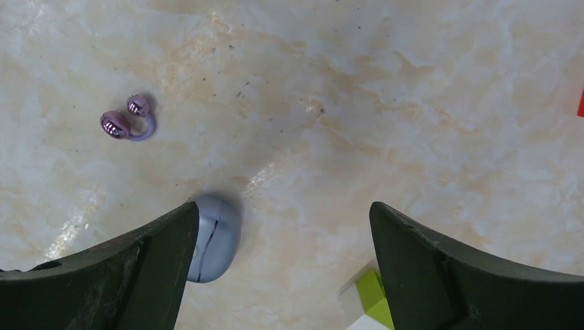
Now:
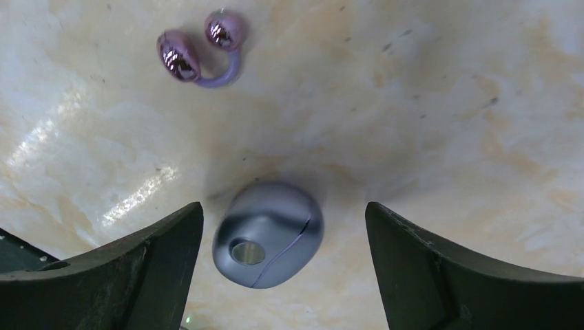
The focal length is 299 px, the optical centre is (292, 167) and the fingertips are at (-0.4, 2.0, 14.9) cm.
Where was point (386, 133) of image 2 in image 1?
[261, 146]
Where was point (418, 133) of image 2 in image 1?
[284, 142]
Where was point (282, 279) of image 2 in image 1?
[214, 277]
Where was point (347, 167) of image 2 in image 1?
[246, 176]
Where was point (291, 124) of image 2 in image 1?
[199, 154]
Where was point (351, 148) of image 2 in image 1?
[243, 162]
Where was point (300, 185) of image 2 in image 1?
[219, 196]
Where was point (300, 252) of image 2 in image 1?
[224, 247]
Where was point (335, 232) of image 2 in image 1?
[259, 230]
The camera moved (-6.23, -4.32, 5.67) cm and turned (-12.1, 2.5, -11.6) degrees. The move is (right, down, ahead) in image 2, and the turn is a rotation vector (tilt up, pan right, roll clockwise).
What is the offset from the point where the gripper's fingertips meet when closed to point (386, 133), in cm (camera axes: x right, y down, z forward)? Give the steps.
Same point in image 1: (261, 146)
Lens distortion: small
With the camera's turn undone = (261, 146) rotated by (12.1, -2.5, 11.6) degrees = (258, 73)
Parallax in x = 258 - 386 = -128 px
Pixels from centre = 258 - 292 = -34 px
Depth = (focal length × move right - pixels from centre × move ahead) / parallax = (299 × (-6.23) - (-34) × 5.67) / (-128) = (-1862.77 - (-192.78)) / (-128) = -1669.99 / (-128) = 13.0 cm
Right of the camera = (x - centre x) × depth / focal length = (386 - 292) × 13.0 / 299 = 4.1 cm
Down from the camera = (y - centre y) × depth / focal length = (133 - 167) × 13.0 / 299 = -1.5 cm
From the fingertips = (right, down, depth) - fingertips = (4.1, -1.5, 13.0) - (-0.4, 2.0, 14.9) = (4.5, -3.5, -1.9) cm
Is that point where the fingertips would close? no
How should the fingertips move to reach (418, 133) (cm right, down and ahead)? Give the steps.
Same point in image 1: (284, 142)
Lens distortion: small
With the camera's turn undone = (284, 142) rotated by (12.1, -2.5, 11.6) degrees = (282, 74)
Parallax in x = 282 - 418 = -136 px
Pixels from centre = 282 - 292 = -10 px
Depth = (focal length × move right - pixels from centre × move ahead) / parallax = (299 × (-6.23) - (-10) × 5.67) / (-136) = (-1862.77 - (-56.7)) / (-136) = -1806.07 / (-136) = 13.3 cm
Right of the camera = (x - centre x) × depth / focal length = (418 - 292) × 13.3 / 299 = 5.6 cm
Down from the camera = (y - centre y) × depth / focal length = (133 - 167) × 13.3 / 299 = -1.5 cm
From the fingertips = (right, down, depth) - fingertips = (5.6, -1.5, 13.3) - (-0.4, 2.0, 14.9) = (6.0, -3.5, -1.6) cm
Is that point where the fingertips would close? no
